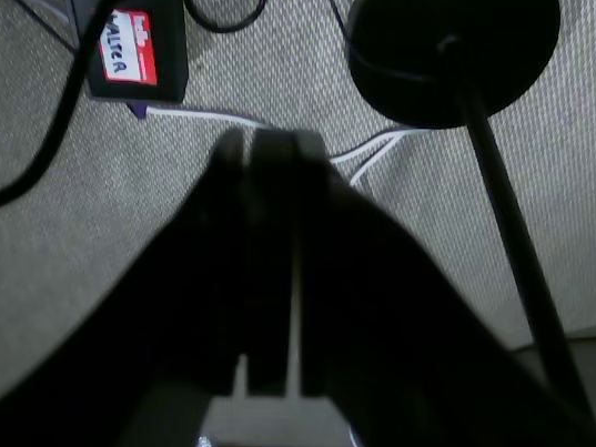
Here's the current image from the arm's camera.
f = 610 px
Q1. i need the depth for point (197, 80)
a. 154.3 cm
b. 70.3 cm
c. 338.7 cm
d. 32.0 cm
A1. b

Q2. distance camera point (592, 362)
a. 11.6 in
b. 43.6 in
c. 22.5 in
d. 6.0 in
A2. b

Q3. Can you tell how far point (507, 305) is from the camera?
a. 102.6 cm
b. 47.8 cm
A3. a

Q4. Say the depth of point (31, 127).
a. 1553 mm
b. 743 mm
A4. b

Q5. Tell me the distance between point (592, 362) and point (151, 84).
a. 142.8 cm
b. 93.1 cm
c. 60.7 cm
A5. b

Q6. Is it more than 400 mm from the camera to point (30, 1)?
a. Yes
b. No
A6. a

